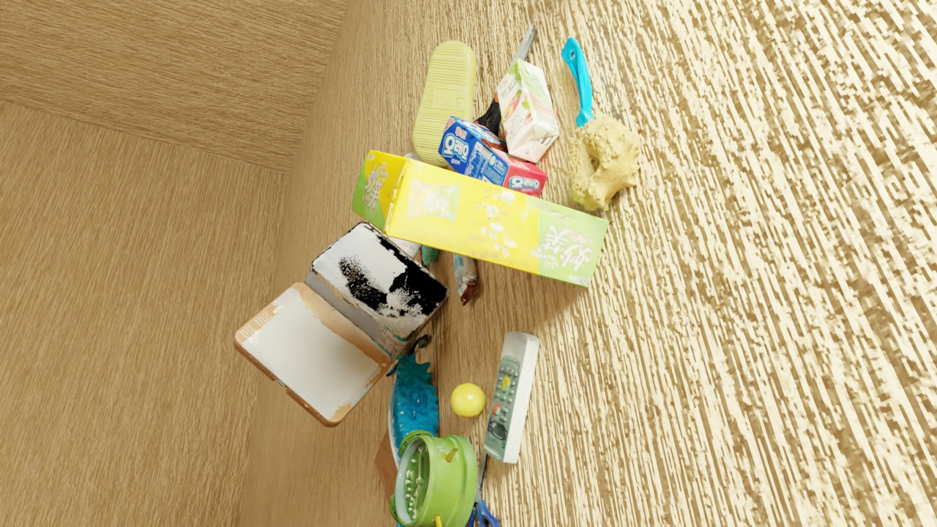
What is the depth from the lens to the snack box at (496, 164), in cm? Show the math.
Opposite edges: (440, 141), (546, 176)
Real span across the view ≈ 14.0 cm
Apparent span = √((546 − 440)² + (176 − 141)²) = 112 px
Focal length ≈ 670 px
Depth = focal length × real span ÷ apparent span = 670 × 14.0 ÷ 112 = 83.8 cm
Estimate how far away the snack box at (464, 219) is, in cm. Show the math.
Opposite edges: (356, 185), (599, 256)
Real span across the view ≈ 24.6 cm
Apparent span = √((599 − 356)² + (256 − 185)²) = 253 px
Depth = focal length × real span ÷ apparent span = 670 × 24.6 ÷ 253 = 65.1 cm
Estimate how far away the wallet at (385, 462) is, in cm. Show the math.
Opposite edges: (386, 433), (387, 499)
Real span across the view ≈ 9.9 cm
Apparent span = √((387 − 386)² + (499 − 433)²) = 66 px
Depth = focal length × real span ÷ apparent span = 670 × 9.9 ÷ 66 = 100.5 cm
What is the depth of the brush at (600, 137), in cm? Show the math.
Opposite edges: (575, 39), (587, 210)
Real span across the view ≈ 17.2 cm
Apparent span = √((587 − 575)² + (210 − 39)²) = 171 px
Depth = focal length × real span ÷ apparent span = 670 × 17.2 ÷ 171 = 67.4 cm
